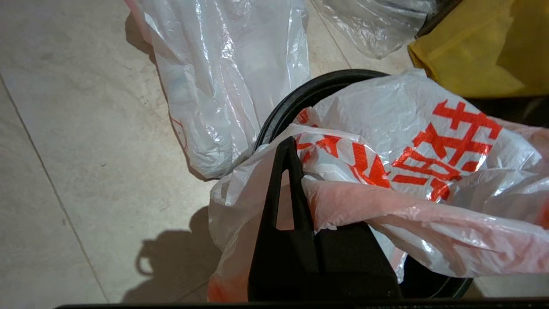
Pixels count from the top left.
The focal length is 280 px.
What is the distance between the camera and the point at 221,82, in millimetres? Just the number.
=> 421
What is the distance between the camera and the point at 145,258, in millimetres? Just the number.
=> 445
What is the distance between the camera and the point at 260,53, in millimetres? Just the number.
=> 453
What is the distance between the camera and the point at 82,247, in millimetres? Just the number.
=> 427
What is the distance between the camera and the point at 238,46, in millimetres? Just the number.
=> 452
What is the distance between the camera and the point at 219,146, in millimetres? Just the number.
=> 414
